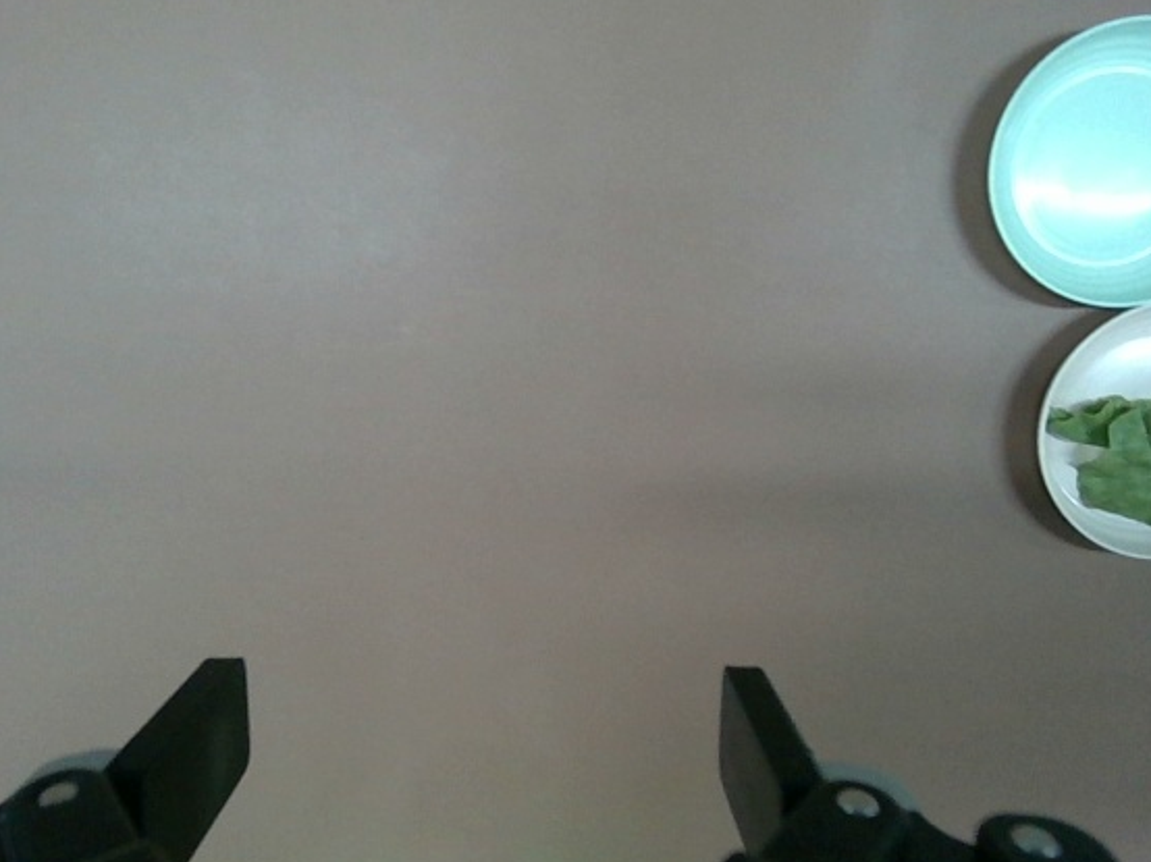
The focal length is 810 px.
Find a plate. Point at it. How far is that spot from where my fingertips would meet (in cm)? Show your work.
Where the fingertips would meet: at (485, 705), depth ≈ 16.4 cm
Plate: at (1091, 169), depth ≈ 58.1 cm
Forward = object depth − fingertip depth = 58.1 − 16.4 = 41.7 cm
Right of the fingertips ≈ 41.5 cm
Down from the fingertips ≈ -23.2 cm
Total distance = √(forward² + right² + down²) = √(41.7² + 41.5² + (-23.2)²) = 63.2 cm
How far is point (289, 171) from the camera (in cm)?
60.4
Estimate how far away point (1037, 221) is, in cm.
58.7
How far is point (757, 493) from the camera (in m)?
0.632
